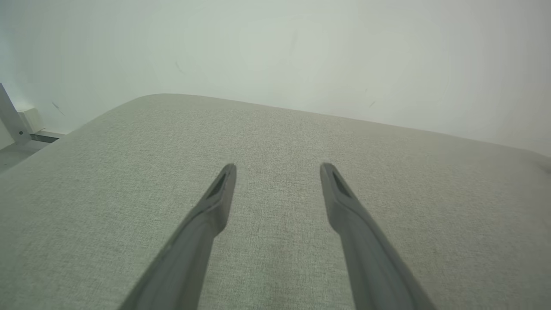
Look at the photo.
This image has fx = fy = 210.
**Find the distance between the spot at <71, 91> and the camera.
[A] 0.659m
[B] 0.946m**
A

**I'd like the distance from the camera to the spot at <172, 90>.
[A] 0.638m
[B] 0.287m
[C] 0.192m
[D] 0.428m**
A

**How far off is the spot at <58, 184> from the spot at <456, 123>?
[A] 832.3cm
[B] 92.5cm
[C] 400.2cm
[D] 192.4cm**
B

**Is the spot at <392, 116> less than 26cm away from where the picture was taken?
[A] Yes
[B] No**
B

